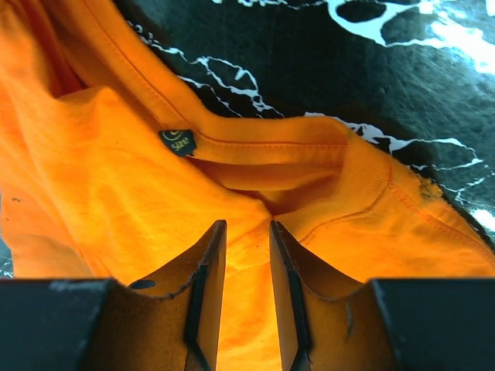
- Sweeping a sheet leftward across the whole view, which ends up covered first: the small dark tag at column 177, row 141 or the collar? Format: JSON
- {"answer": "the collar"}
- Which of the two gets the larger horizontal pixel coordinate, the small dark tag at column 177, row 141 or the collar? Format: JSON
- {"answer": "the collar"}
